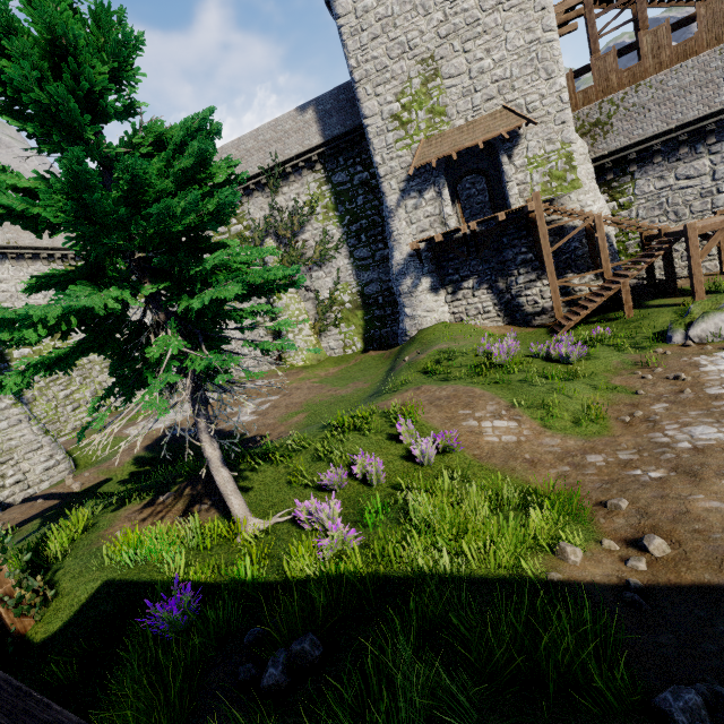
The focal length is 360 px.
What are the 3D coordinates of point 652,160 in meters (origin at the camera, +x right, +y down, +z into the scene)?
(14.84, -10.33, 18.52)

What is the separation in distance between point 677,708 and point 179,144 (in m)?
9.09

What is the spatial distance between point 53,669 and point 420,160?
21.6 metres

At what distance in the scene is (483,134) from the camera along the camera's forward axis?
59.2 feet

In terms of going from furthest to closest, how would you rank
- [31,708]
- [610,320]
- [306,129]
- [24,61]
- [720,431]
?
[306,129]
[610,320]
[720,431]
[24,61]
[31,708]

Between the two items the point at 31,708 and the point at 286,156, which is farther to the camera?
the point at 286,156

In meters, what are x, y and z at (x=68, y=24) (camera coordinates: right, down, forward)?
(-4.42, -5.08, 5.45)

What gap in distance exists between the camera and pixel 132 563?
614 centimetres

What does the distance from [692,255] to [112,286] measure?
63.3 feet

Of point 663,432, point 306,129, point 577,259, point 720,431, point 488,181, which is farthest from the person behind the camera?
point 306,129

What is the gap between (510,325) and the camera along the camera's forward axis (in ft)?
66.3

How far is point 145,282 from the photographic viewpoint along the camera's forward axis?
622 cm

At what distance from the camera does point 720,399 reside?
8.34m

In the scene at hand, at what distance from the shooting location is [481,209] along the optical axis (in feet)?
87.2

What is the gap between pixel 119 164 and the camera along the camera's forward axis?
4.73m

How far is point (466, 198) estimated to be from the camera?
26656 mm

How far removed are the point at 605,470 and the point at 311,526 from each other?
18.4ft

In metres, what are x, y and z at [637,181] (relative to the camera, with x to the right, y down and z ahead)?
(14.49, -9.49, 19.05)

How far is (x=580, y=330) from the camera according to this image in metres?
16.7

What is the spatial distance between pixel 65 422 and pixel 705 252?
1438 inches

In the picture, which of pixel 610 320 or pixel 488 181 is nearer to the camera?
pixel 610 320

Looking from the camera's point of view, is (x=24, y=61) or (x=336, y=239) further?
(x=336, y=239)

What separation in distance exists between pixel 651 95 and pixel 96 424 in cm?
2590
